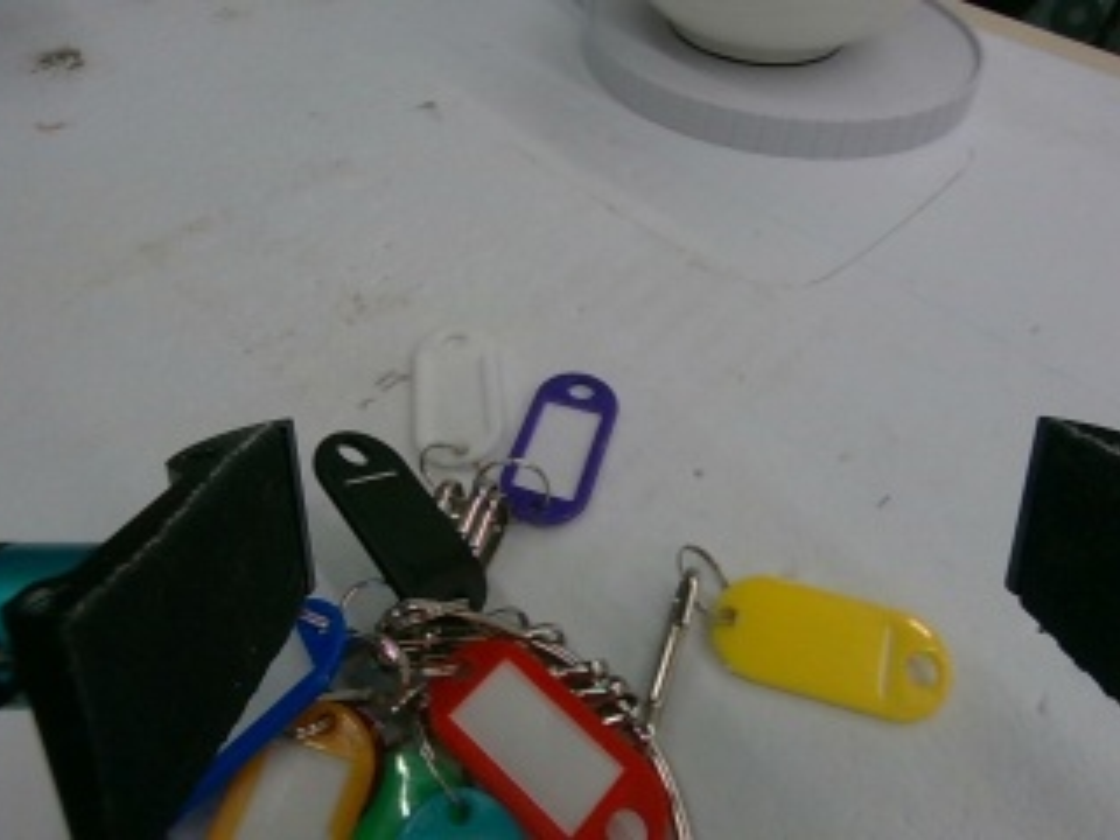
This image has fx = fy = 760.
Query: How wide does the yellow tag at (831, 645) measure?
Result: 22 millimetres
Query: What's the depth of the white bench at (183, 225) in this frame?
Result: 240 millimetres
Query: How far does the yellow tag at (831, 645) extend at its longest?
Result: 48 millimetres
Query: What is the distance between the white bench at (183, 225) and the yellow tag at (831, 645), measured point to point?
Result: 224 millimetres
